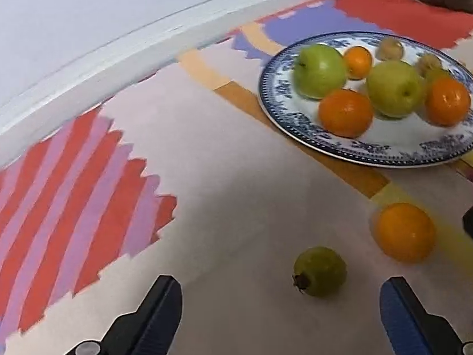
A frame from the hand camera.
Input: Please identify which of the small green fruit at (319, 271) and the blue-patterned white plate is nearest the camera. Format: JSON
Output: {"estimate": "small green fruit"}
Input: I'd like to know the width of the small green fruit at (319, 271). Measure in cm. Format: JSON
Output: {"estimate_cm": 2.9}
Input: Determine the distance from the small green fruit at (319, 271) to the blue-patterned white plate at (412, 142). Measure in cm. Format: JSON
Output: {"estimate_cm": 14.1}
